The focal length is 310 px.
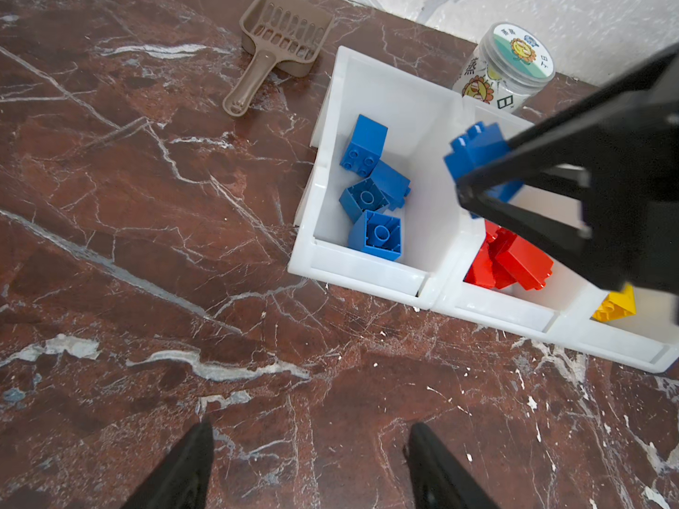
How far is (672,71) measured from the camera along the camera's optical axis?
12.1 centimetres

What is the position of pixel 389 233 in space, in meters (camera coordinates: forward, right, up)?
(0.274, 0.041, 0.016)

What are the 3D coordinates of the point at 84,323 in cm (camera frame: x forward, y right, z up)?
(19.8, -17.4, -4.4)

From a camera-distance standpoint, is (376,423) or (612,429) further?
(612,429)

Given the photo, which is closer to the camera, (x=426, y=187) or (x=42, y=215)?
(x=42, y=215)

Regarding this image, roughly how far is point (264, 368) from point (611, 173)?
21.2cm

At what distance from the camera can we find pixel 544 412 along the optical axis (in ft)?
0.974

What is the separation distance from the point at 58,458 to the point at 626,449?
1.486 feet

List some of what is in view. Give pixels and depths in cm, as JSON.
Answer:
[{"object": "yellow brick", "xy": [615, 306], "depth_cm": 33.7}, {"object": "jar", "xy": [503, 65], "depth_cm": 34.6}]

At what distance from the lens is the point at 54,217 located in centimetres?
21.6

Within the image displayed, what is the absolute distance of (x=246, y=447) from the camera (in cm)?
20.5

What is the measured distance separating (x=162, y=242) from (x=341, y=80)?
188mm

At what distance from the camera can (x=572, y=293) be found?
279 mm

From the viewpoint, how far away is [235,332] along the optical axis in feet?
0.755

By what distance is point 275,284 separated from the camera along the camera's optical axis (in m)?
0.256

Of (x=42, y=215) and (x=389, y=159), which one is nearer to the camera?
(x=42, y=215)

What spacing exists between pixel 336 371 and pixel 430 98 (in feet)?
0.786

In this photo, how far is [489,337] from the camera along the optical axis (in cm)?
30.8
